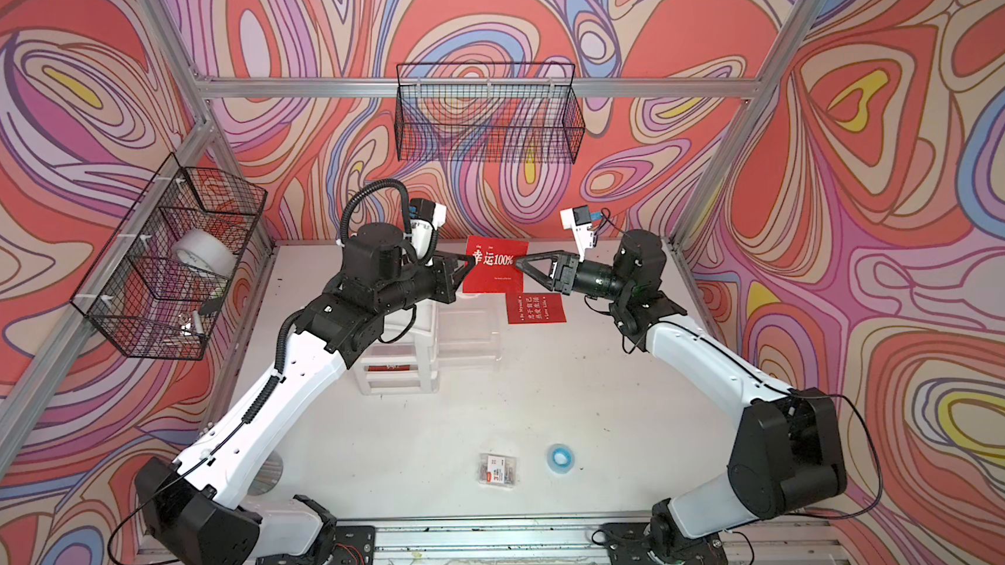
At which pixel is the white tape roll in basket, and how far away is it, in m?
(193, 247), 0.767 m
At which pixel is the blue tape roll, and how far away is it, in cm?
(561, 457), 84.8 cm
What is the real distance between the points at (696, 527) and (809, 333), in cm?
45.2
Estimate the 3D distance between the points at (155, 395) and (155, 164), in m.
0.427
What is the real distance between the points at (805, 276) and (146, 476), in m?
1.056
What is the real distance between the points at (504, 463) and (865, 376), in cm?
61.6
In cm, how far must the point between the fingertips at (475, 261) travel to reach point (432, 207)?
12.5
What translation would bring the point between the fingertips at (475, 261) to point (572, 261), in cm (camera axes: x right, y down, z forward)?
15.3, 0.0, -0.7
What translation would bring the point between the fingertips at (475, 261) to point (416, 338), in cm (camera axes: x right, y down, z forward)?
-10.1, 13.3, 8.2
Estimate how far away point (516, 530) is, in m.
0.782
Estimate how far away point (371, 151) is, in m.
1.055
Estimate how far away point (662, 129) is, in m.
1.019
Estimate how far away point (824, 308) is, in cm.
77.2
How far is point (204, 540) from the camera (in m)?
0.376
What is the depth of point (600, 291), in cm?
70.0
